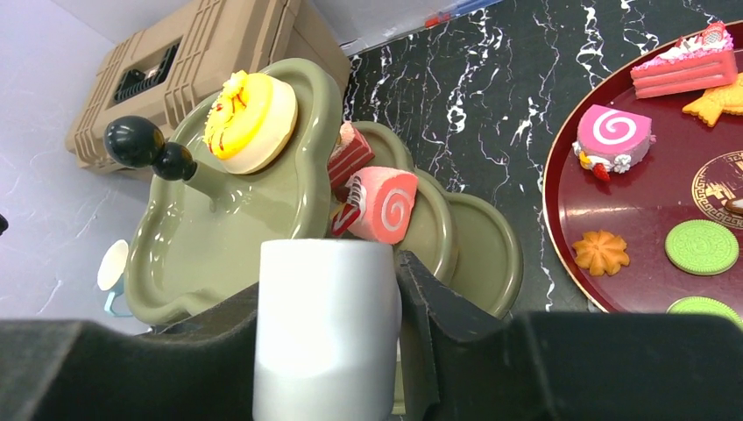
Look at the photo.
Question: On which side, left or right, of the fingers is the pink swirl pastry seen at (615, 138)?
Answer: Right!

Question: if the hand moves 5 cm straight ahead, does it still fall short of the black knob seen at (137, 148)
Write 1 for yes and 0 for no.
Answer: 1

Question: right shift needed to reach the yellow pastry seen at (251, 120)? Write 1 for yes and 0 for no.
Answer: 0

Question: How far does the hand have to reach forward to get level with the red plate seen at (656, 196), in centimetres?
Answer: 14.0 cm ahead.

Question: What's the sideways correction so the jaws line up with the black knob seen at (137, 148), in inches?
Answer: It's 4.7 in left.

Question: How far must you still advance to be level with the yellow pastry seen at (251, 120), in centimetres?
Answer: Around 10.6 cm forward.

